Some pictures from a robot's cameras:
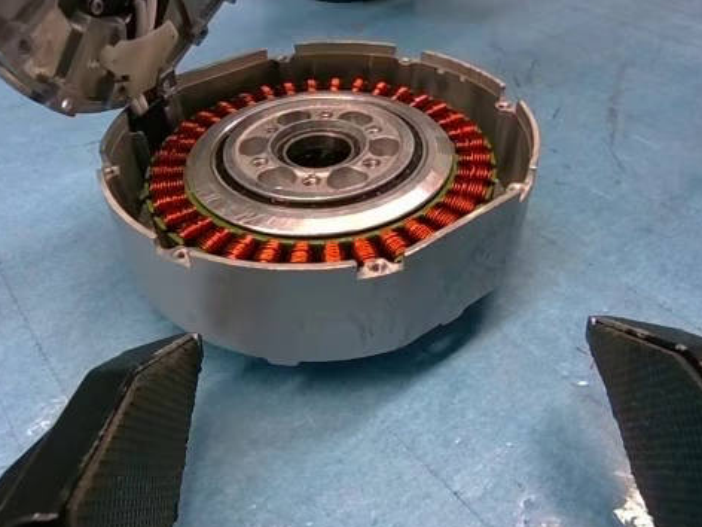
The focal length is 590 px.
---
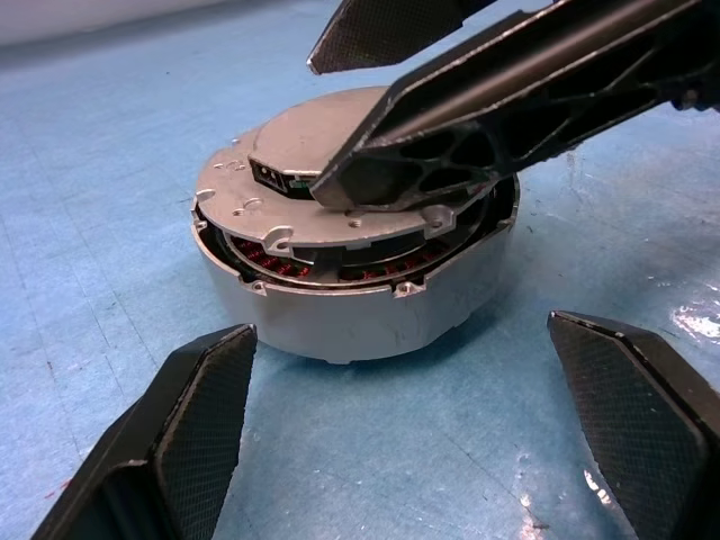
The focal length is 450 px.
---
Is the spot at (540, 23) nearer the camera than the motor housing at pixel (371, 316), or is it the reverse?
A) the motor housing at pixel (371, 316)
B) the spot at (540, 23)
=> B) the spot at (540, 23)
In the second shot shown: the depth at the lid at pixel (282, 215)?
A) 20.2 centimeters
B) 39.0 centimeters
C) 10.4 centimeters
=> C) 10.4 centimeters
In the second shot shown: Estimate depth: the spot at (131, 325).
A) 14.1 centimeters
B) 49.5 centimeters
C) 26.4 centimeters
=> A) 14.1 centimeters
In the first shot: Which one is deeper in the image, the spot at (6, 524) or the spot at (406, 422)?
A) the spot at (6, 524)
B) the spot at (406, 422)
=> B) the spot at (406, 422)
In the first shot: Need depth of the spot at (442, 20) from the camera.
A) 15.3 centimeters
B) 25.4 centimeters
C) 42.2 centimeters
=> B) 25.4 centimeters
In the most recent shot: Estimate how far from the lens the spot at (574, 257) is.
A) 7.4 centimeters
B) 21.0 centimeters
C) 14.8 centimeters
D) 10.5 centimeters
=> C) 14.8 centimeters
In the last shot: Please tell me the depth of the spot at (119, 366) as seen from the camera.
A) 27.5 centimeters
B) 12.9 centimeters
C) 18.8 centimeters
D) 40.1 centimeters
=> B) 12.9 centimeters
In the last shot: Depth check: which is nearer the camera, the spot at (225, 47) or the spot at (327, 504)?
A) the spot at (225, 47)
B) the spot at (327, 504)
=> B) the spot at (327, 504)
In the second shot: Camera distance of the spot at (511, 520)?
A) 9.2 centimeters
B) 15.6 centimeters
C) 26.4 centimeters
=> A) 9.2 centimeters
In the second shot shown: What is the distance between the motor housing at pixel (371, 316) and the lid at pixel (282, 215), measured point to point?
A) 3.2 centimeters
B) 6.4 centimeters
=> A) 3.2 centimeters
